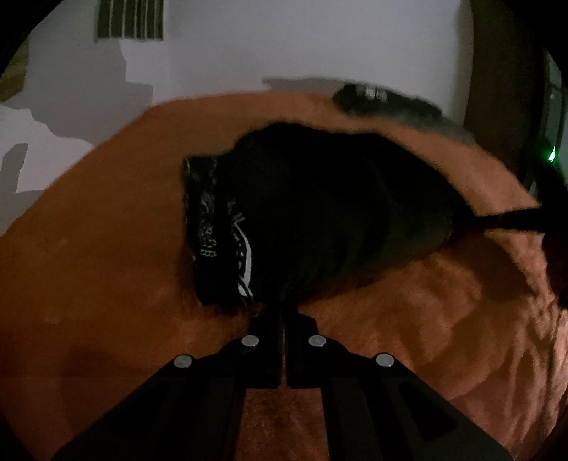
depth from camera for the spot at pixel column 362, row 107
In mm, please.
569
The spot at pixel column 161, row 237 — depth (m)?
0.181
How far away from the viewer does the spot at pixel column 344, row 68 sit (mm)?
868
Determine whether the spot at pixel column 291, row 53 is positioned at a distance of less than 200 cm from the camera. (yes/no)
yes
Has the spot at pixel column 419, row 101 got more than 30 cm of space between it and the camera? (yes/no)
yes
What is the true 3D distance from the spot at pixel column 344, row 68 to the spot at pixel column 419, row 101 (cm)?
54.1
